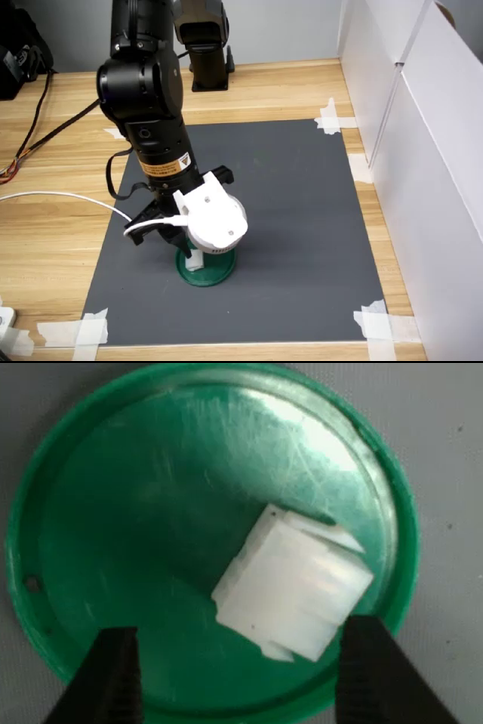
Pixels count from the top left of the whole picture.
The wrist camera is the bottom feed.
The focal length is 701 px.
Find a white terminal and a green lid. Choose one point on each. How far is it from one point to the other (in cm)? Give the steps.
White terminal: at (296, 584), depth ≈ 15.7 cm
Green lid: at (183, 506), depth ≈ 15.3 cm
Gap across the image ≈ 3.1 cm
Depth gap = 15.7 − 15.3 = 0.4 cm
Straight-line distance = √(gap across the image² + depth gap²) = √(3.1² + 0.4²) = 3.1 cm
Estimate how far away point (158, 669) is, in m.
0.165
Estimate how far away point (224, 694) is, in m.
0.163
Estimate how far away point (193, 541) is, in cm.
15.6
